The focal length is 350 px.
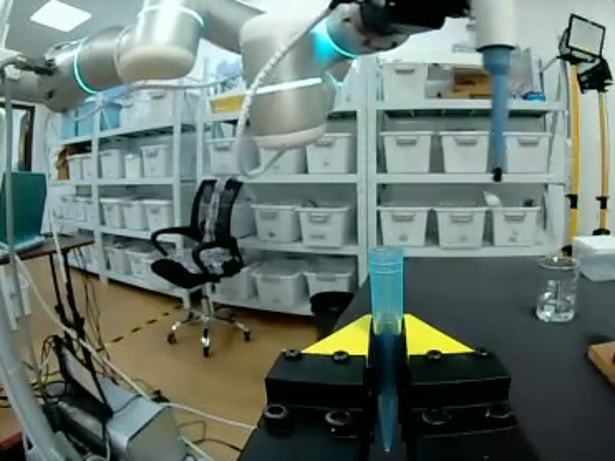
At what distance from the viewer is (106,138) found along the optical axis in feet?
10.017

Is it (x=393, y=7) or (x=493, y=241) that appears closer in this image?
(x=393, y=7)

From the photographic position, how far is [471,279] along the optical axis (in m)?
0.615

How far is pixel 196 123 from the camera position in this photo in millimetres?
2546

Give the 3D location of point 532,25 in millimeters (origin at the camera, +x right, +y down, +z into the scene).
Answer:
(1574, -1491, 1826)

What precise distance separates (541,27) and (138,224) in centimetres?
350.5

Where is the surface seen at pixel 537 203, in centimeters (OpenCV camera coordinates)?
(152.7, -15.7, 197.2)

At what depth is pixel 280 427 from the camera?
75 millimetres

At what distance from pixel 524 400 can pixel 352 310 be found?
0.304 m

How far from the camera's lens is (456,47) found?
6.763ft

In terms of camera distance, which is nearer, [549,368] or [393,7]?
[393,7]

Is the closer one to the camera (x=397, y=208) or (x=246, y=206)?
(x=397, y=208)

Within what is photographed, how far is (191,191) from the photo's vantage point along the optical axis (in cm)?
258.6

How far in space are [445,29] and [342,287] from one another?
1.949 meters

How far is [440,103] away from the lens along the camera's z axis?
1.723 meters

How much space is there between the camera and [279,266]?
7.810 feet

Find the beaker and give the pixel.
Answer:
(557,291)

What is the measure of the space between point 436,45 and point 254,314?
2.317m
